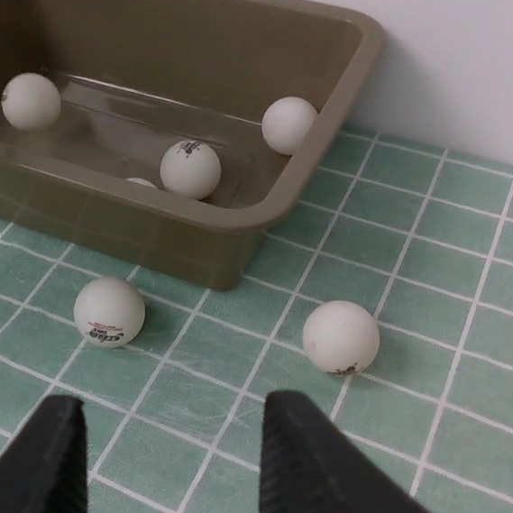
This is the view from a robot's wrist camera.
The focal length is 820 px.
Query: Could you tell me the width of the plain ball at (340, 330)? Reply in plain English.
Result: The physical width of the plain ball at (340, 330) comes out to 4.0 cm.
